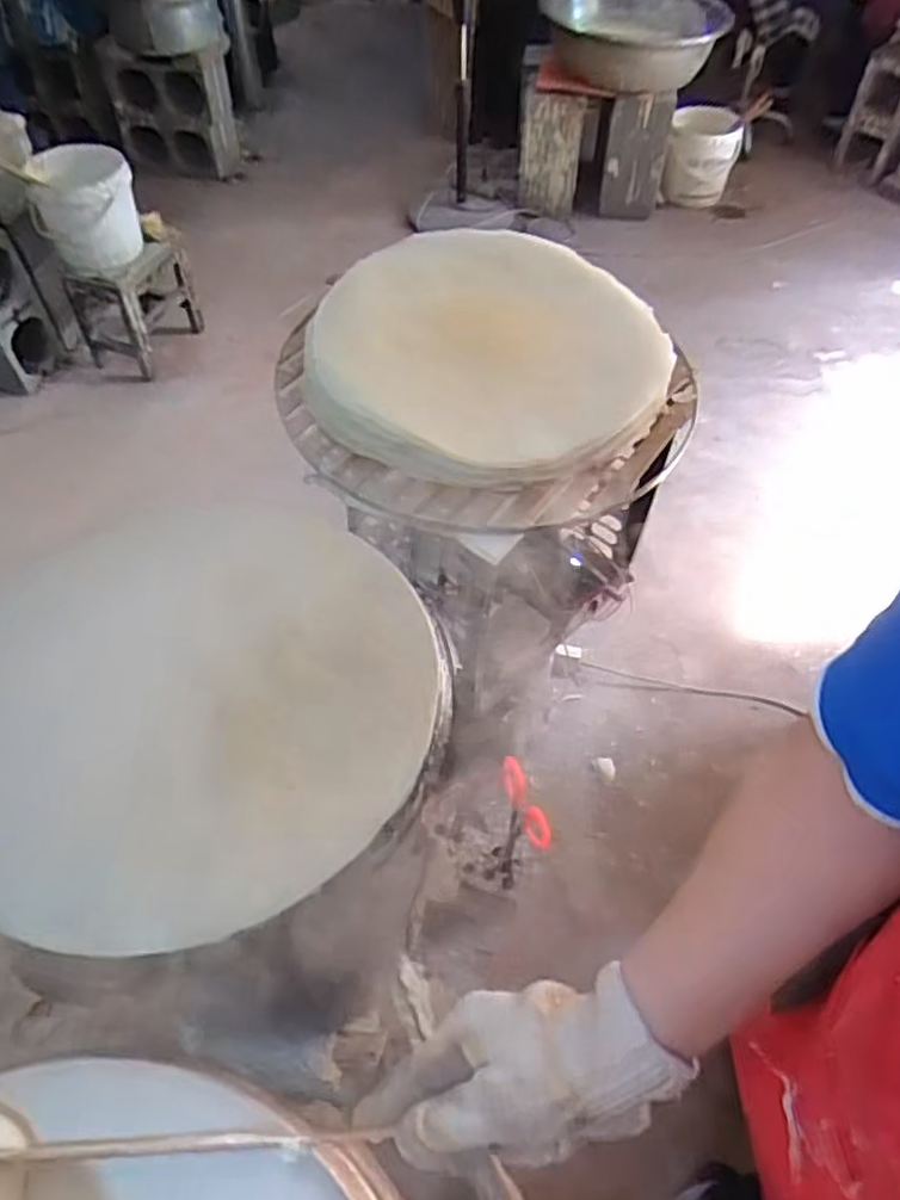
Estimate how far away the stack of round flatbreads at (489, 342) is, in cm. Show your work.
Edges: (304, 356), (676, 356)
Actual span ≈ 41.4 cm
Span in the image = 676 − 304 = 372 px
Focal length ≈ 790 px
Distance = focal length × actual span / span in the image = 790 × 41.4 / 372 = 87.9 cm
